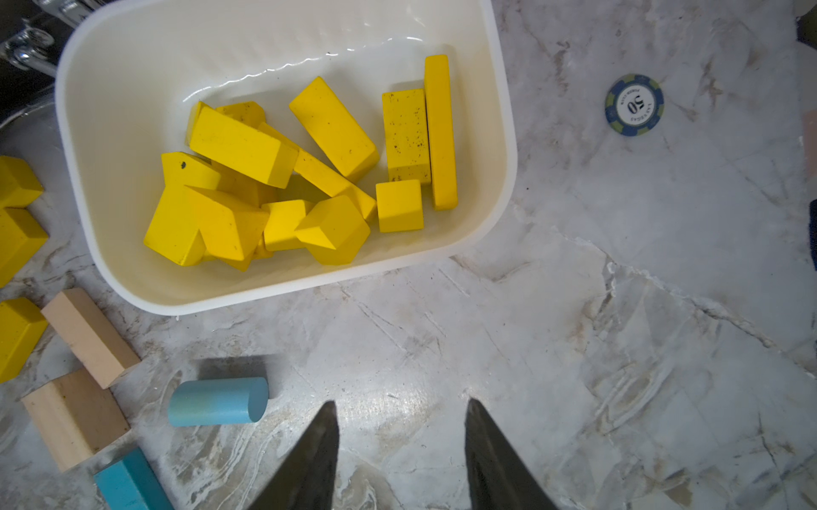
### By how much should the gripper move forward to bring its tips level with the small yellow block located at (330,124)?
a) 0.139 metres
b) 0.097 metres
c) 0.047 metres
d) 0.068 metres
a

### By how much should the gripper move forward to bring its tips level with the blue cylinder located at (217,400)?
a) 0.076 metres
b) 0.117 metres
a

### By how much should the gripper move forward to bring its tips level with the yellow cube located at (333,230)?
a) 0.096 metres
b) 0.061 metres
a

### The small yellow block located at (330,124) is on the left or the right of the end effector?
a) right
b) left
b

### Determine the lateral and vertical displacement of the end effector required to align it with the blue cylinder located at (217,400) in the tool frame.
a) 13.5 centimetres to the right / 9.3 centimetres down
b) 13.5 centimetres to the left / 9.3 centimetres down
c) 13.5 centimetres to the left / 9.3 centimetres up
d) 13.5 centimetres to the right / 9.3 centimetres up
b

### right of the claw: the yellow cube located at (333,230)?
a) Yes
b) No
b

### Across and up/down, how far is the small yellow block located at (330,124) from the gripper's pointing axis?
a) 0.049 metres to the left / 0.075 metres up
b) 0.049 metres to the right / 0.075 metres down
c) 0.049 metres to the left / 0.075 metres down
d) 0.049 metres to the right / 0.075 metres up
a

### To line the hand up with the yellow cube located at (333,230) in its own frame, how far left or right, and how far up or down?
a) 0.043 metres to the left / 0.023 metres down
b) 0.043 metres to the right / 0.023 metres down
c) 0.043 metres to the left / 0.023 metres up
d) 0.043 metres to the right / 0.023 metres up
c

